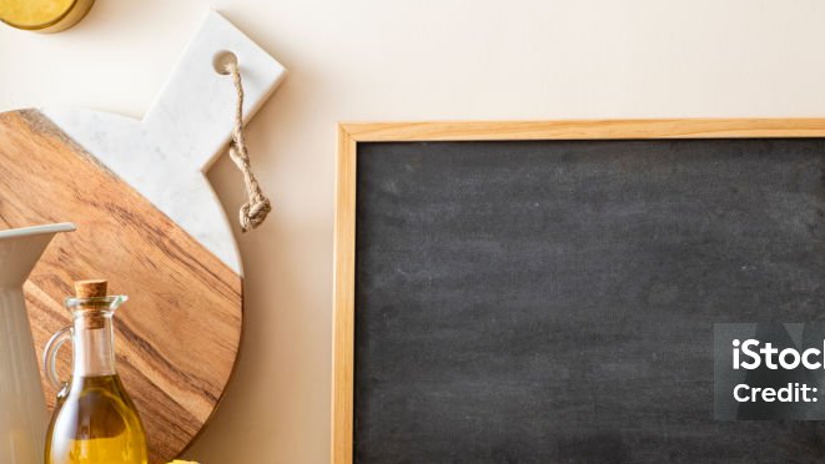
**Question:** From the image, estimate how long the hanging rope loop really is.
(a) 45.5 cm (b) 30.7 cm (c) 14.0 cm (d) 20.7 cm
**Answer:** (c) 14.0 cm

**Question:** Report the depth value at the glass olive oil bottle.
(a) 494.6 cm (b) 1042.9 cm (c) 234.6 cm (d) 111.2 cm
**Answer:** (d) 111.2 cm

